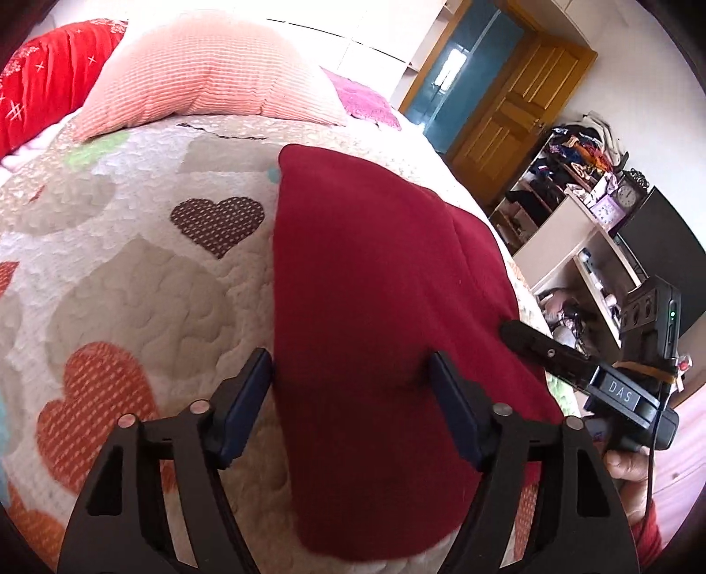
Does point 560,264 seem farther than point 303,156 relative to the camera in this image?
Yes

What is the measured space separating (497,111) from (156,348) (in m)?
3.084

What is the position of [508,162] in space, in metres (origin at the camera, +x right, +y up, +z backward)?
(1.423, 1.124, -1.936)

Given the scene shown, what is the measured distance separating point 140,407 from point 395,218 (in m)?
0.183

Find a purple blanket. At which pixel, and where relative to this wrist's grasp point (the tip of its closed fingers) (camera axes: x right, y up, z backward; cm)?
(362,100), offset (3.1, 47.6, -39.5)

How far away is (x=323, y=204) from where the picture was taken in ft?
0.501

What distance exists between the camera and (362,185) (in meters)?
0.175

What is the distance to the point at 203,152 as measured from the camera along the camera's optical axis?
0.740 feet

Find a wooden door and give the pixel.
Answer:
(516, 111)

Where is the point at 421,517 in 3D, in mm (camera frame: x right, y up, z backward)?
(32, -101, -85)

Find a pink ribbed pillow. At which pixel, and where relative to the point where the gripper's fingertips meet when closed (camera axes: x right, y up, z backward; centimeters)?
(208, 84), offset (-17.3, 28.5, -9.9)

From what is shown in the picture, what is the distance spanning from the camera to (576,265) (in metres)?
1.031

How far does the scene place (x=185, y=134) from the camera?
0.755ft

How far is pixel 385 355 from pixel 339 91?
0.638 m

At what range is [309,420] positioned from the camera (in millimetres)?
106

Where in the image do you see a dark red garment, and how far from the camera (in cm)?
(375,274), 13.8 cm

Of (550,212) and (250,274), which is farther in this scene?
(550,212)

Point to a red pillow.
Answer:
(49, 75)

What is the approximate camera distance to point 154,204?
171 mm

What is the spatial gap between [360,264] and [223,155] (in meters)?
0.208

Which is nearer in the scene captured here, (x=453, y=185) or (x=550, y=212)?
(x=453, y=185)

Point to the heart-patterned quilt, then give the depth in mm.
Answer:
[146,274], 138 mm

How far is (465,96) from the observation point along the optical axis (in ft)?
7.450
